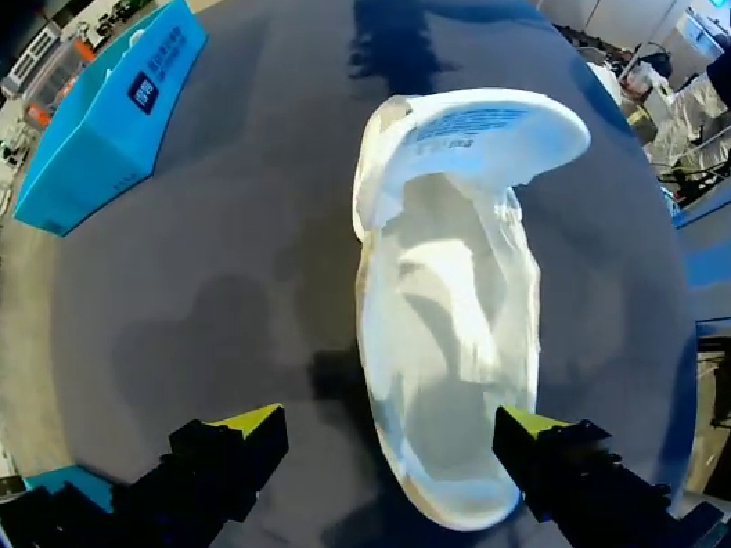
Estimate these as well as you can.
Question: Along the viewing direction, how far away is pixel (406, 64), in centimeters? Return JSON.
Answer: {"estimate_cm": 28.4}

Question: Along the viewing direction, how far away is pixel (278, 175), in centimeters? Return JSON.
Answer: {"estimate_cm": 26.2}

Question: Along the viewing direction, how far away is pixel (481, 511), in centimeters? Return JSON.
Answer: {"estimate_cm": 8.2}

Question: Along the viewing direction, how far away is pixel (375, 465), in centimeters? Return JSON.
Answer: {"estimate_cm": 19.4}

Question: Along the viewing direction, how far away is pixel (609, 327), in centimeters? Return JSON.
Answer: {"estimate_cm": 19.3}

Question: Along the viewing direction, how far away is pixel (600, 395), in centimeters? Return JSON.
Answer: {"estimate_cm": 18.0}

